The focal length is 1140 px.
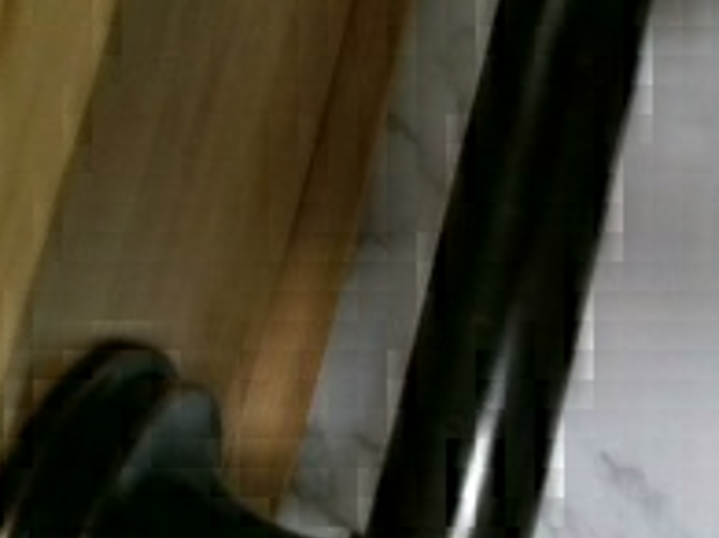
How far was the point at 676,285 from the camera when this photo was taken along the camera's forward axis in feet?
0.75

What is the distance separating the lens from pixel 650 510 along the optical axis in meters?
0.22

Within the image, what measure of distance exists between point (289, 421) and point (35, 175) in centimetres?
11.9

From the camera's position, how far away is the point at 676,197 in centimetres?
23.2

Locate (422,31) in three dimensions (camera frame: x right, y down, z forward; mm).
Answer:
(13, -51, 246)

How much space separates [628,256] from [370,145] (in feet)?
0.19

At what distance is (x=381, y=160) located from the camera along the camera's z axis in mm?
244

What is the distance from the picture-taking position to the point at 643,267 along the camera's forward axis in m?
0.23

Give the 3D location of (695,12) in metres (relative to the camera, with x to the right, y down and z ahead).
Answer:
(0.072, -0.056, 0.238)

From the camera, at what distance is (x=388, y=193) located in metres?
0.24

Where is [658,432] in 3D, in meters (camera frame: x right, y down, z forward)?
(0.060, 0.034, 0.226)

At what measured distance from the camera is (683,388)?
0.742 ft

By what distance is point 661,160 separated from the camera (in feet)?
0.77

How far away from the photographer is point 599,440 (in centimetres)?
22.8
